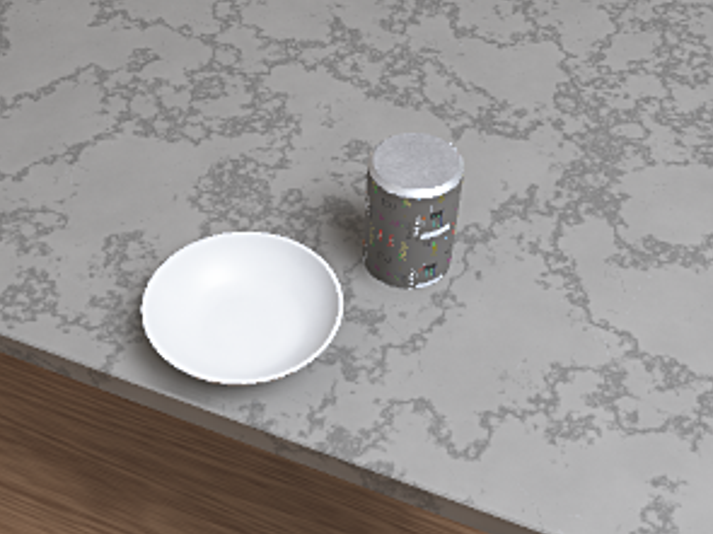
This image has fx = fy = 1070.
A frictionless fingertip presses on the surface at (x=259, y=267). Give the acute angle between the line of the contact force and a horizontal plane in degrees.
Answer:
51
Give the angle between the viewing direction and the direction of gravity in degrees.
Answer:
43
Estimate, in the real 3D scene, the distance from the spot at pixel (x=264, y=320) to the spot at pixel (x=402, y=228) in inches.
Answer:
5
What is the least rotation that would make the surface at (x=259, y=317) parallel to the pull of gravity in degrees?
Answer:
90
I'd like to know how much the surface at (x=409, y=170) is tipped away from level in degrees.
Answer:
0
